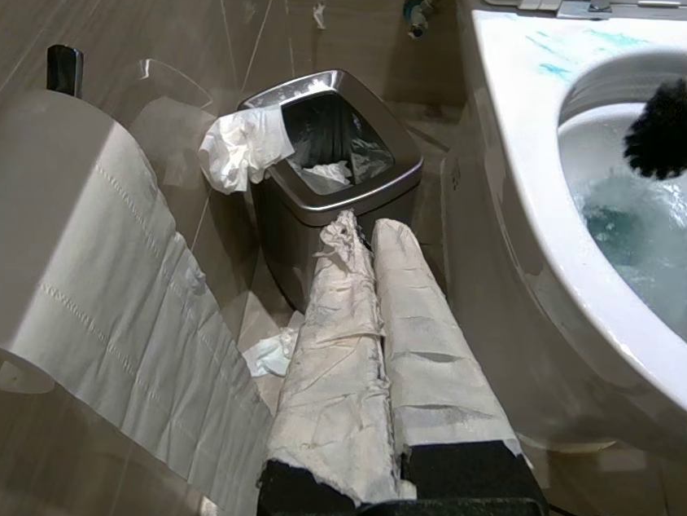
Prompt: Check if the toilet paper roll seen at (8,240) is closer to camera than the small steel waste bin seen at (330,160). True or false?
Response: true

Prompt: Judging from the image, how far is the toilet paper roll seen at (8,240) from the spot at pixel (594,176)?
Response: 0.661 m

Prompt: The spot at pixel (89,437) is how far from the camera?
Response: 0.412 m

